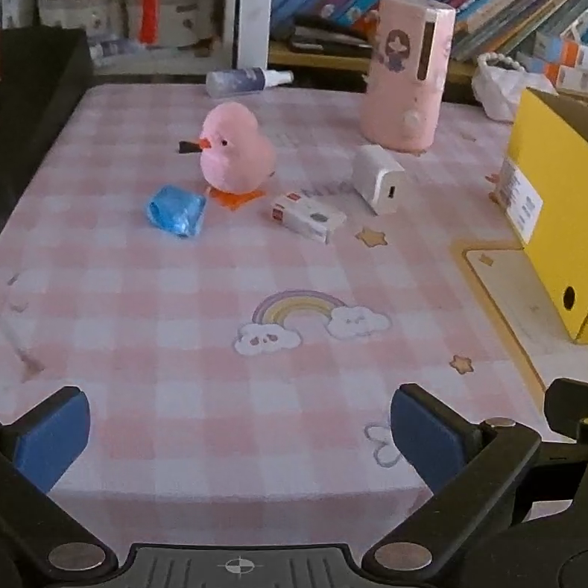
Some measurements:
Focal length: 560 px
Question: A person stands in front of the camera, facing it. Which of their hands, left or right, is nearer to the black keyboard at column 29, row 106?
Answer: right

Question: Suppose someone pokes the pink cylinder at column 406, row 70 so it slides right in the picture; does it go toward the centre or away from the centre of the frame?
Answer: away from the centre

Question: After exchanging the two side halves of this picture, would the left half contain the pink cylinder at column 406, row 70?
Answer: yes

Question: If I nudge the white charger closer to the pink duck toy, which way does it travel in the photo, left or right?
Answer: left

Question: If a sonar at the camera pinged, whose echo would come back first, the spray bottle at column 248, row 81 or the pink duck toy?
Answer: the pink duck toy

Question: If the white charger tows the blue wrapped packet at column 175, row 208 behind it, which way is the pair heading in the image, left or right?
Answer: right

